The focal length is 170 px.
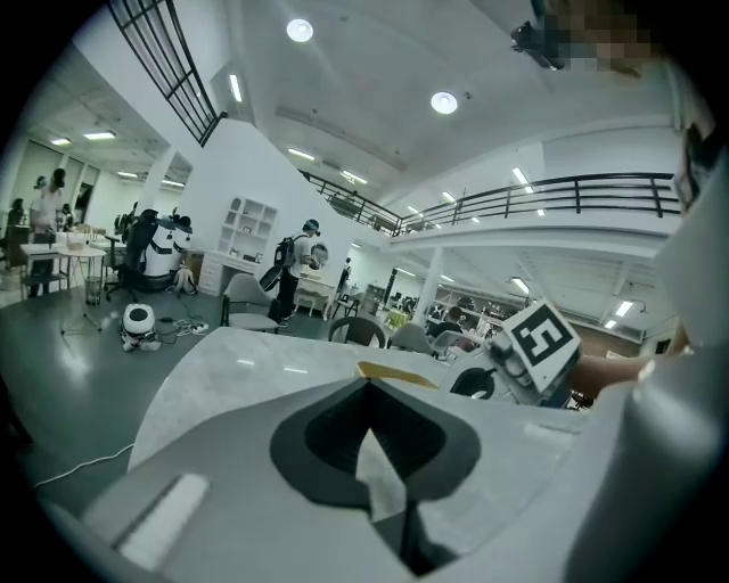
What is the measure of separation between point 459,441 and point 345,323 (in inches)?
65.96

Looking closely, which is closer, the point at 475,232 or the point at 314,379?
the point at 314,379

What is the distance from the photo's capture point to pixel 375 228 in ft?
18.33

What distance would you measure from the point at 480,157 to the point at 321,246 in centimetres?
422.9

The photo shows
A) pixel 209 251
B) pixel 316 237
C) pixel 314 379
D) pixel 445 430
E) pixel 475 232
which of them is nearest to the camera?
pixel 445 430

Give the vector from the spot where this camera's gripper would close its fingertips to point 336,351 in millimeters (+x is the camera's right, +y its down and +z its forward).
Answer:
(-130, 190, 593)

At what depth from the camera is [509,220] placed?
204.3 centimetres

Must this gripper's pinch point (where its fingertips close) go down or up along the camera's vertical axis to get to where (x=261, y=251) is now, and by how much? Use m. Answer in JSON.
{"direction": "up", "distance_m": 0.868}

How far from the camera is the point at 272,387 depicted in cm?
37.0

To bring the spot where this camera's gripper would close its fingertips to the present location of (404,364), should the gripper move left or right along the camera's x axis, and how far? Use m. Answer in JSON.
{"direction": "right", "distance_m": 0.179}

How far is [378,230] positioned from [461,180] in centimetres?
322.2

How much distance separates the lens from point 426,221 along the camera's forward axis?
4632 mm

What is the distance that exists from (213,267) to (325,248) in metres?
2.08

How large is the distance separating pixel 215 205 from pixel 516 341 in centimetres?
402.2

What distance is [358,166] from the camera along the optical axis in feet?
19.84

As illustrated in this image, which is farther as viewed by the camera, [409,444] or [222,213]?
[222,213]

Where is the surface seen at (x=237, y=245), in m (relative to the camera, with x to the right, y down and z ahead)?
(-2.377, -0.906, 2.715)

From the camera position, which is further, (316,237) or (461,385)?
(316,237)

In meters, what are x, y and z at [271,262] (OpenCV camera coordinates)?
(-1.780, -0.600, 3.014)

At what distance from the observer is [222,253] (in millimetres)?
2362

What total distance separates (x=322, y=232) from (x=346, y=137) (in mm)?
4237

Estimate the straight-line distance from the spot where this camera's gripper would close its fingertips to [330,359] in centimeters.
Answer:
56.4

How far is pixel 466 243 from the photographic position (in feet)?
9.49

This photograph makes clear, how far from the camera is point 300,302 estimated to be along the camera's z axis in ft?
10.96

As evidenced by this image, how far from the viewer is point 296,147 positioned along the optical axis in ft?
18.00

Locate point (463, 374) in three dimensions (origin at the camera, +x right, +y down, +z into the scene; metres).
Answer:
(0.128, 0.106, 0.197)

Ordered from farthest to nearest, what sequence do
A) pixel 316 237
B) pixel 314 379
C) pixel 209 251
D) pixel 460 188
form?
pixel 460 188
pixel 316 237
pixel 209 251
pixel 314 379
